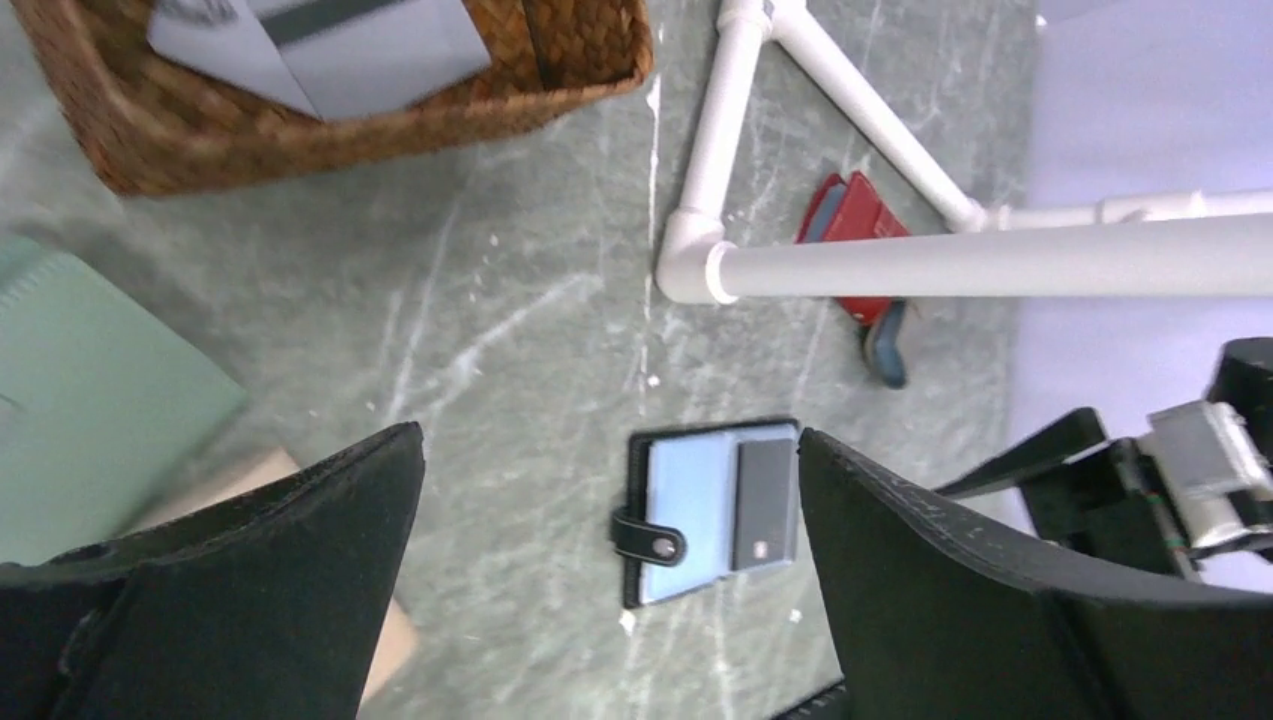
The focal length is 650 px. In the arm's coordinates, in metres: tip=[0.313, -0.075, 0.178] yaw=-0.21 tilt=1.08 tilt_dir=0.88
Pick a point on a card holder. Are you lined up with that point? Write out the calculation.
Card holder: at (704, 521)
Spot straight below the gripper: (367, 404)
Gap right in the picture: about 0.203 m
Gap up in the picture: about -0.077 m
Picture right, in the arm's axes = (cos(yaw), sin(yaw)) = (cos(-0.21), sin(-0.21)) = (0.978, -0.208)
Picture up, in the arm's axes = (-sin(yaw), cos(yaw)) = (0.208, 0.978)
Move = gap right * picture right + gap up * picture up = 0.203 * (0.978, -0.208) + (-0.077) * (0.208, 0.978) = (0.183, -0.118) m
New position = tip + move = (0.313, -0.075) + (0.183, -0.118) = (0.496, -0.193) m
Distance to move = sqrt(0.183^2 + (-0.118)^2) = 0.218 m
Lined up (within 0.02 m)? 0.218 >= 0.02, so no
